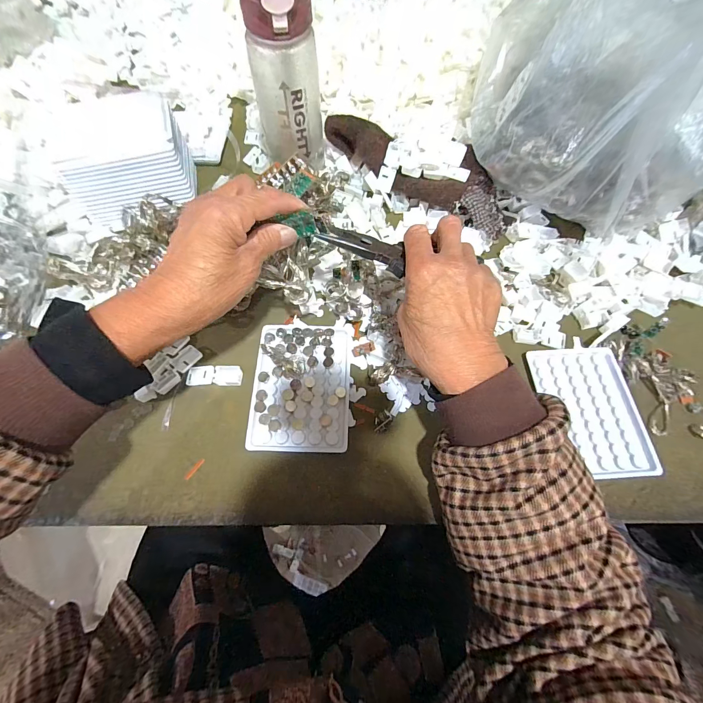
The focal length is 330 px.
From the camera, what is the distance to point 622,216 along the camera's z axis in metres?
0.406

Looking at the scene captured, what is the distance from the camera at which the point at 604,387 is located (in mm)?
344

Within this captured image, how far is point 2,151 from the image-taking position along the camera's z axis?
1.491ft

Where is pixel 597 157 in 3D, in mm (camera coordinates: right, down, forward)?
(243, -191, 328)

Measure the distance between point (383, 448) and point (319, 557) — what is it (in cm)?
73.4

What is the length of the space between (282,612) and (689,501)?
40.9 cm

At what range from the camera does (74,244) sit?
39.6cm

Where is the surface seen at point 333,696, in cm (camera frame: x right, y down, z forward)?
(-1.1, 21.6, 20.9)

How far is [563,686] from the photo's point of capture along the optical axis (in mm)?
211

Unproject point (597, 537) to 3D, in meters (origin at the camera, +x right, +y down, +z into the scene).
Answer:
(0.168, 0.127, 0.227)

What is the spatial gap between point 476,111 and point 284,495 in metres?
0.477

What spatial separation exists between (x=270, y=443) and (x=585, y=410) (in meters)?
0.313

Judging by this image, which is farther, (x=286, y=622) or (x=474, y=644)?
(x=286, y=622)

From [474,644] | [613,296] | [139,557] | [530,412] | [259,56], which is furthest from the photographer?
[139,557]

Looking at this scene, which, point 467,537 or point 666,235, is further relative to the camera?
point 666,235

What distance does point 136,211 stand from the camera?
364 mm

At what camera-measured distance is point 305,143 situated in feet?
1.342

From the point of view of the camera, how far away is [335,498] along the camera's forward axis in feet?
0.998

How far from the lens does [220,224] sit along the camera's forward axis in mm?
225

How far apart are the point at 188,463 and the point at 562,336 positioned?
0.408 m

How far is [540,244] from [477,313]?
23.3 cm

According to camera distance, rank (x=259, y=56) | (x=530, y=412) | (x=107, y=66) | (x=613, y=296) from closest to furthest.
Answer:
1. (x=530, y=412)
2. (x=259, y=56)
3. (x=613, y=296)
4. (x=107, y=66)

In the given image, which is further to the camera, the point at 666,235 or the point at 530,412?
the point at 666,235
